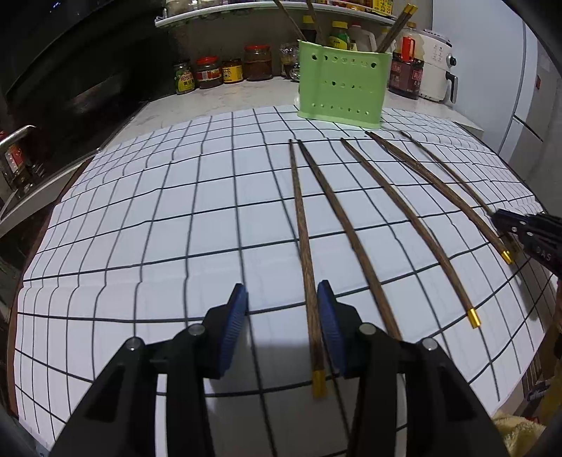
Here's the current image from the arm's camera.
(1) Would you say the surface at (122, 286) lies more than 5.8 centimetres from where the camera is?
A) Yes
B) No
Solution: A) Yes
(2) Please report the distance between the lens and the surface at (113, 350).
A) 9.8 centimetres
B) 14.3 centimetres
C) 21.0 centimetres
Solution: A) 9.8 centimetres
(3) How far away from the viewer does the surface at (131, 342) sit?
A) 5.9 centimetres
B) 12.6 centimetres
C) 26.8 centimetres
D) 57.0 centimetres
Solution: A) 5.9 centimetres
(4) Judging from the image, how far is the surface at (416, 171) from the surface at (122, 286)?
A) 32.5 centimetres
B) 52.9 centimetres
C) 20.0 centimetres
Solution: A) 32.5 centimetres
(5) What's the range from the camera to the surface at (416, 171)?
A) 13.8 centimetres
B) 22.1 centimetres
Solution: B) 22.1 centimetres
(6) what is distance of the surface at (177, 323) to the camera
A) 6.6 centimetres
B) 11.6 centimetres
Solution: B) 11.6 centimetres
